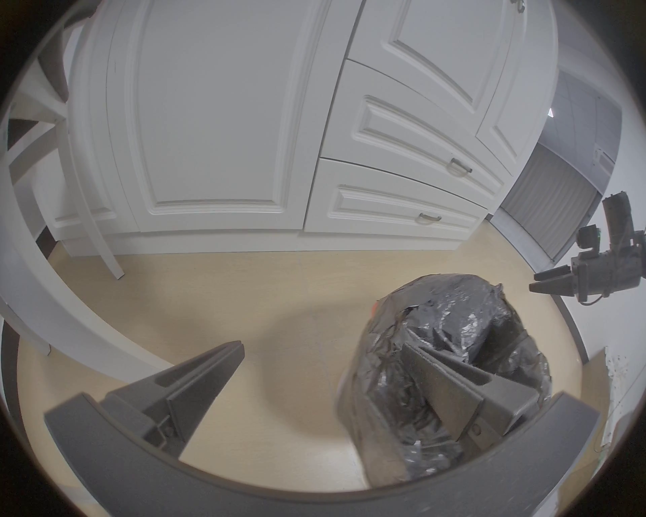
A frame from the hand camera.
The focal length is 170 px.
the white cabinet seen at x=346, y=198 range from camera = 38.4 cm
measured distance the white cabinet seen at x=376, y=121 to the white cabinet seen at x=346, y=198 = 17.4 cm
